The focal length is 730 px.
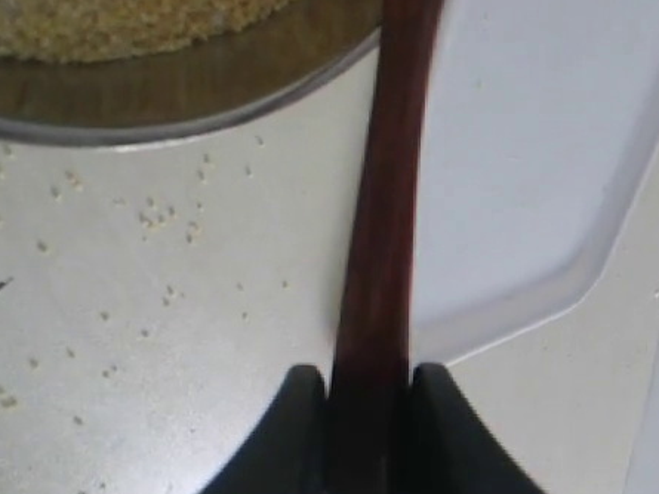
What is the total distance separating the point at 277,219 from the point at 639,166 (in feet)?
0.77

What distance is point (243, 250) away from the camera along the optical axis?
0.23 meters

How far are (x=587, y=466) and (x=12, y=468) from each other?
1.733ft

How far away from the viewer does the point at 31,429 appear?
0.21 m

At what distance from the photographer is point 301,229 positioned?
0.779 ft

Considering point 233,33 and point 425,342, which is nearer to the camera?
point 233,33

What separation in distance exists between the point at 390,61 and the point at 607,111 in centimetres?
26.1

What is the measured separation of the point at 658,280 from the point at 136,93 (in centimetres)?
47.6

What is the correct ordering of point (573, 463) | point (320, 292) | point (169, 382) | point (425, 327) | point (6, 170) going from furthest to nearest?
point (573, 463) → point (425, 327) → point (320, 292) → point (169, 382) → point (6, 170)

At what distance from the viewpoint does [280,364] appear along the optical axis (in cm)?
26.6

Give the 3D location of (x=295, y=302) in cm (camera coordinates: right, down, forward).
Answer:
(-1.2, 1.9, 25.5)

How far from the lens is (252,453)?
0.09m

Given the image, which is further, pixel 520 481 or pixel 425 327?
pixel 425 327

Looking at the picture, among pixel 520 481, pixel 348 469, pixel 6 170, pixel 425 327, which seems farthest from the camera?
pixel 425 327

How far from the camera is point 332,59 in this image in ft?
0.42

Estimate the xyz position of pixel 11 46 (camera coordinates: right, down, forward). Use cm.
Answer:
(-4.4, -2.8, 10.3)

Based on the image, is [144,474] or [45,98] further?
[144,474]

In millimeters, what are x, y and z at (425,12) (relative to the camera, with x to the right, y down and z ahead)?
(14, -34, 103)

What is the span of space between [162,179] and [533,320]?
0.795ft

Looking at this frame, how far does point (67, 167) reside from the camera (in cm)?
17.5

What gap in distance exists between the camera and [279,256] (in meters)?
0.24

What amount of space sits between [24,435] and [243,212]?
8.5 centimetres

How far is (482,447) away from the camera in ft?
0.29
